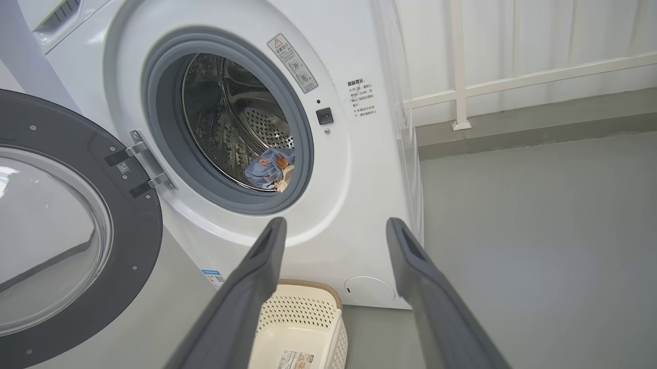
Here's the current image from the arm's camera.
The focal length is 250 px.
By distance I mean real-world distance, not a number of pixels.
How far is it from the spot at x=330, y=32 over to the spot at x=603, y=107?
Around 1.201 metres.
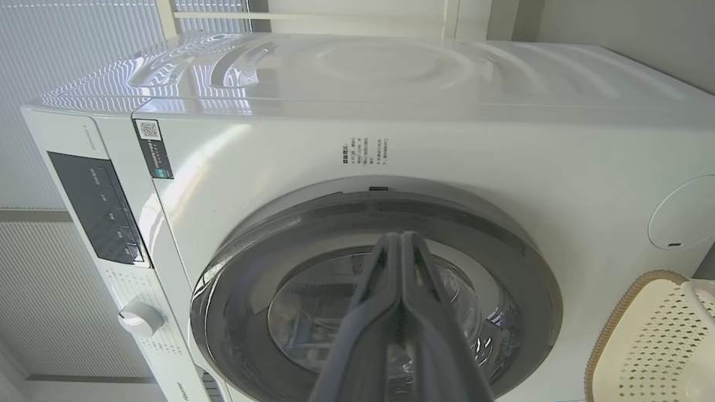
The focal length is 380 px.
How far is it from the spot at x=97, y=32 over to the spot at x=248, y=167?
Around 1.016 metres.
